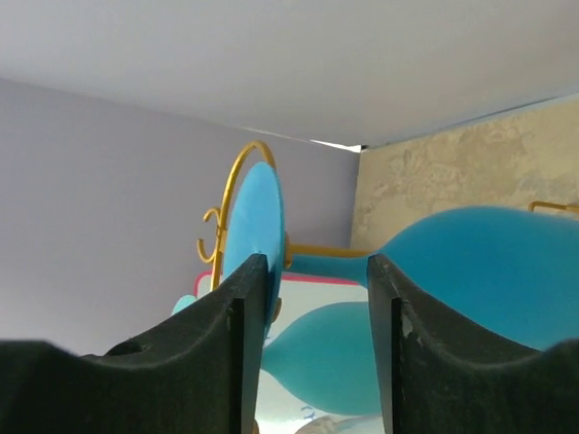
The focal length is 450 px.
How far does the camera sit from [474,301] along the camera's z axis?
0.568ft

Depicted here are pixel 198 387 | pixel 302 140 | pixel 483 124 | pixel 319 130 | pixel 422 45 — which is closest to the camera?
pixel 198 387

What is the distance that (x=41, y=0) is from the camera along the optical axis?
38.1 cm

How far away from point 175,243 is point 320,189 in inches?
11.08

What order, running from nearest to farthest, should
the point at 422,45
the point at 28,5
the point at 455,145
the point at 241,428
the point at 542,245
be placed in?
1. the point at 241,428
2. the point at 542,245
3. the point at 422,45
4. the point at 28,5
5. the point at 455,145

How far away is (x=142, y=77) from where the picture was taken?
57.0cm

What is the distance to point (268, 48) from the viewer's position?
42.1 centimetres

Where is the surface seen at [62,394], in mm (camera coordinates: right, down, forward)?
(-18, 14, 37)

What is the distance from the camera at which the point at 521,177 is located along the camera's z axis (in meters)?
0.46

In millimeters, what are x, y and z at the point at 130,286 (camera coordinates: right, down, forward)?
(-255, 112, 738)

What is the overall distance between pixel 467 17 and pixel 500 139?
0.741 feet

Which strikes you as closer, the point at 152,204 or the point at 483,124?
the point at 483,124

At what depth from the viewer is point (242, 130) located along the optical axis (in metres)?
0.79

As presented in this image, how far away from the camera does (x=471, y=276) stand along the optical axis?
0.580ft

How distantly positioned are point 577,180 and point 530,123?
0.09m

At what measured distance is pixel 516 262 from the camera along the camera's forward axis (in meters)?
0.18

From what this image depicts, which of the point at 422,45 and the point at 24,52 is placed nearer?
the point at 422,45

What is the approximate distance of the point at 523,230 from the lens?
18.7 centimetres

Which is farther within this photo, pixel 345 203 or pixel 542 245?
pixel 345 203

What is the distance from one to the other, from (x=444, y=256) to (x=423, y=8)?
209 millimetres

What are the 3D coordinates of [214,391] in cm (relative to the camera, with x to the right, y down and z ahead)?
(-1.2, 2.8, 7.2)

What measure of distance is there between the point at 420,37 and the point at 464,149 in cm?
23.7

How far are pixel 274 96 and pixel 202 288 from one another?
32.5 centimetres
